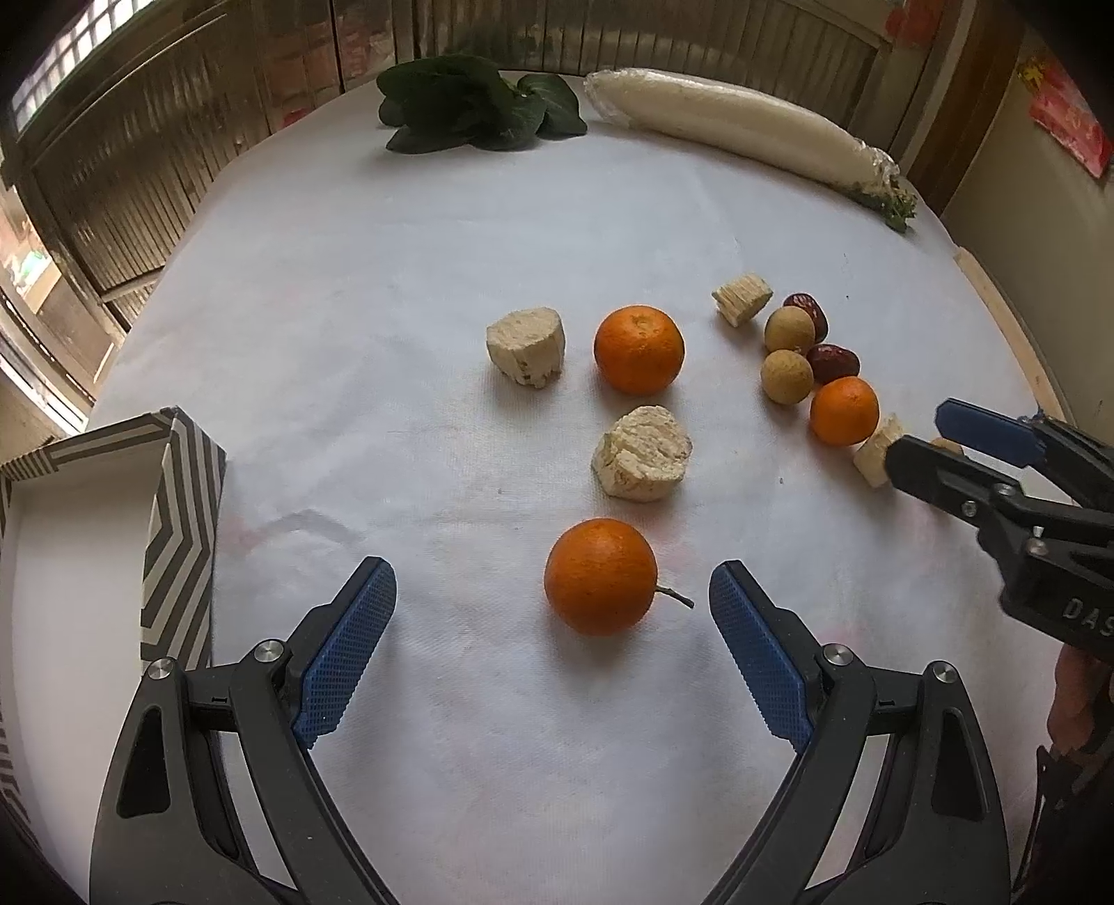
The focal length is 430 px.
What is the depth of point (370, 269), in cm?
18.9
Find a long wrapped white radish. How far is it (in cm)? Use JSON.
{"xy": [739, 140], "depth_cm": 26.9}
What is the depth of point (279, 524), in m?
0.129
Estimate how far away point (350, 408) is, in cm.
15.2
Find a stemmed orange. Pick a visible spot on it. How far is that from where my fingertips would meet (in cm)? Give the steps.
Where the fingertips would meet: at (551, 566), depth: about 13.1 cm
Stemmed orange: at (601, 576), depth: about 10.2 cm
Ahead = object depth - fingertip depth = 10.2 - 13.1 = -2.9 cm
Right of the fingertips: about 1.2 cm
Down from the fingertips: about -0.5 cm
Distance = sqrt(ahead^2 + right^2 + down^2) = sqrt((-2.9)^2 + 1.2^2 + (-0.5)^2) = 3.2 cm
